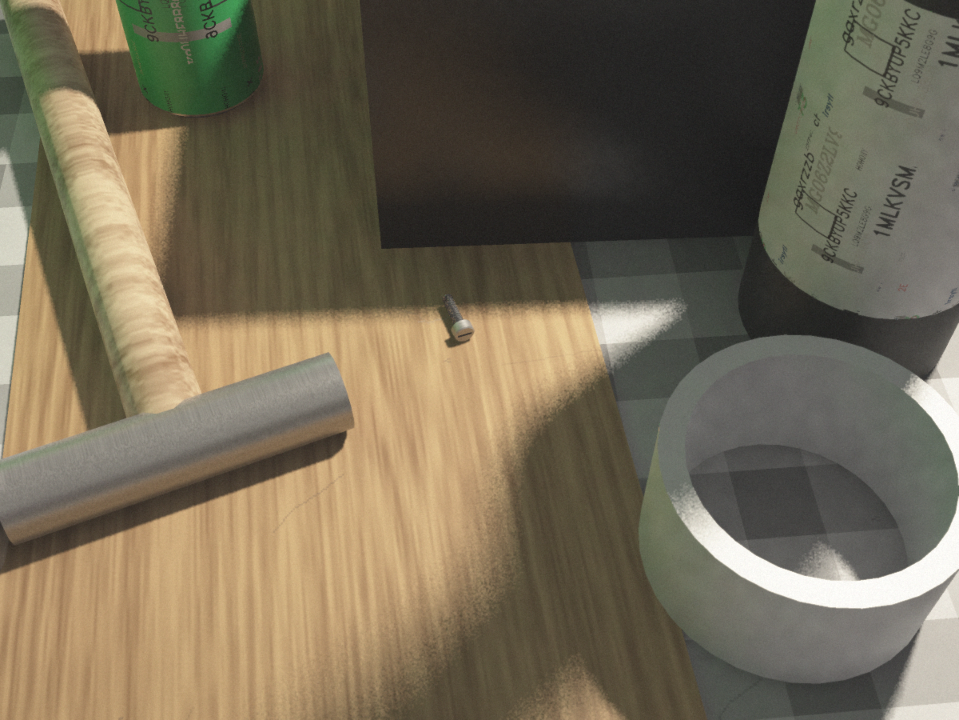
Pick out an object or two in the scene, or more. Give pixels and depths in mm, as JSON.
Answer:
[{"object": "bolt", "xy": [459, 325], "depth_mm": 409}]

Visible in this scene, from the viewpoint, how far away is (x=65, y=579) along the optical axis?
355 mm

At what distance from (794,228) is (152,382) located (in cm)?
21.0

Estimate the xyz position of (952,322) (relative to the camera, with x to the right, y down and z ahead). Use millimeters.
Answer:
(157, -13, 385)

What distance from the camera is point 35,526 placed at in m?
0.349

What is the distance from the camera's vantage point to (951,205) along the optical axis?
0.332 metres

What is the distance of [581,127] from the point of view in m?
0.401

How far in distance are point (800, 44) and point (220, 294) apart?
22.1 centimetres

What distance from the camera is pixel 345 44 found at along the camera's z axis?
20.53 inches

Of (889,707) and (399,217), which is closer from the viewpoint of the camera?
(889,707)

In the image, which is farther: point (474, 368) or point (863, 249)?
point (474, 368)

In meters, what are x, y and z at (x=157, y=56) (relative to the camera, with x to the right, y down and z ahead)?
(-0.129, -0.121, 0.462)

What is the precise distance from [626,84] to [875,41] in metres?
0.100

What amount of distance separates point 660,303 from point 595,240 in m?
0.038

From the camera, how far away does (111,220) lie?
415 mm

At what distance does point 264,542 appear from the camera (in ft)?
1.191

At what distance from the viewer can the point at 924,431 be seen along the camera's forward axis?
34.1cm

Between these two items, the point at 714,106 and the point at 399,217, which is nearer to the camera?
the point at 714,106
